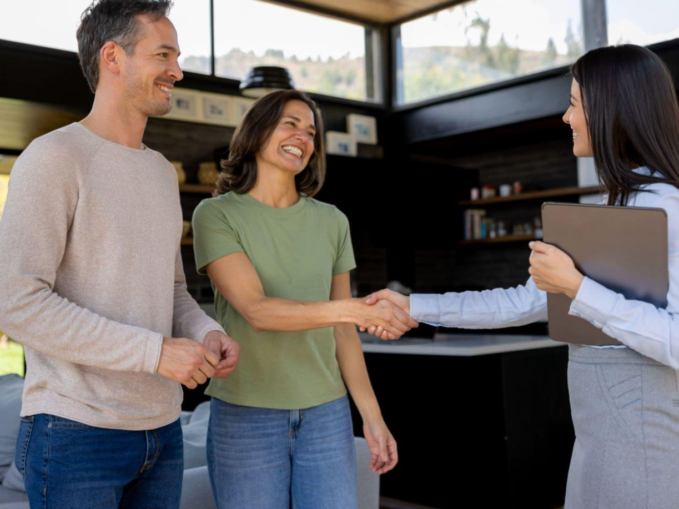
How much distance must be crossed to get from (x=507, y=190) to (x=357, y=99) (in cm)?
160

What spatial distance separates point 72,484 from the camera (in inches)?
52.7

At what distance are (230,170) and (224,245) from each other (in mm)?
234

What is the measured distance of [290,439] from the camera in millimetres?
1702

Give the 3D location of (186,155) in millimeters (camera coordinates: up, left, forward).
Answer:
(769, 1183, 6255)

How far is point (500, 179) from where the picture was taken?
769 centimetres

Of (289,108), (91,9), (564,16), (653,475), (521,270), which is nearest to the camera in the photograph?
(653,475)

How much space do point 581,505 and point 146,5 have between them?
3.94 feet

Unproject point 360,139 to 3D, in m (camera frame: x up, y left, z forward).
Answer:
(1.04, -0.19, 7.21)

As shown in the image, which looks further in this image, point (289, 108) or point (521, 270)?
point (521, 270)

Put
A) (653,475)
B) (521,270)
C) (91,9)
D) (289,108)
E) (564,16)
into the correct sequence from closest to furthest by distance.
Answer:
(653,475), (91,9), (289,108), (564,16), (521,270)

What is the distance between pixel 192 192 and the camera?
610cm

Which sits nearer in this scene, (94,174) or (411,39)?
(94,174)

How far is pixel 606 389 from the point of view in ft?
4.42

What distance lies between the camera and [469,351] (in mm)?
3918

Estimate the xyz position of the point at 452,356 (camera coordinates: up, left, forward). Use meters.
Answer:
(-0.51, -0.57, 4.13)

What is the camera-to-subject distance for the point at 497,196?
7365 millimetres

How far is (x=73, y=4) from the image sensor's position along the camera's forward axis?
5.65m

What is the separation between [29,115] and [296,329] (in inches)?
180

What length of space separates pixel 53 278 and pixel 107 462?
32cm

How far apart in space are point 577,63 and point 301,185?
0.73 metres

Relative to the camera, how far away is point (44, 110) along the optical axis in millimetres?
5436
